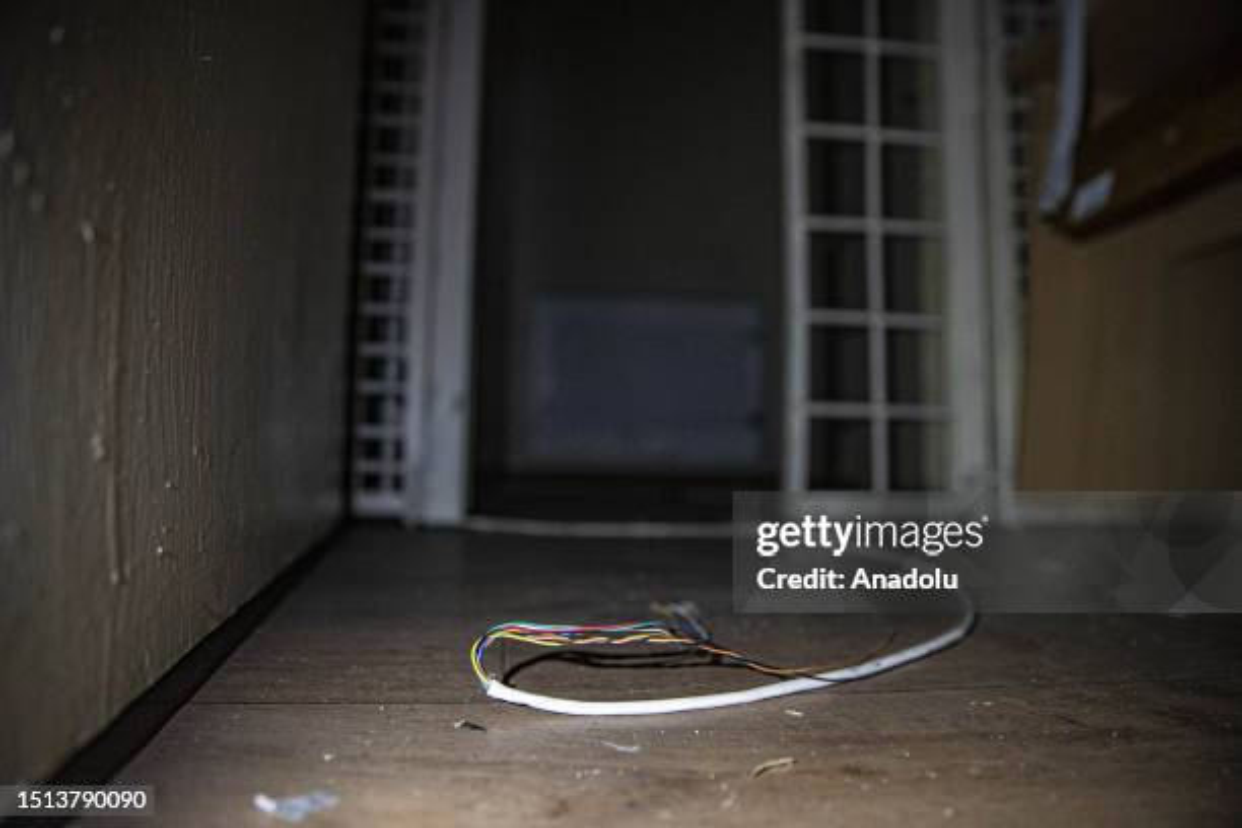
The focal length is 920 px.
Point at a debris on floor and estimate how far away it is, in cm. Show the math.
Location: (295, 804)
Endpoints: (254, 806), (339, 800)
Span in pixels = √((339 − 254)² + (806 − 800)²) = 85 px
Actual span ≈ 3.6 cm
Distance from the camera = focal length × actual span / span in pixels = 920 × 3.6 / 85 = 39.0 cm
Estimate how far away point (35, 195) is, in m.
0.35
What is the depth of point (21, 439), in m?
0.35
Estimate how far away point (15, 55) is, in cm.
34.0
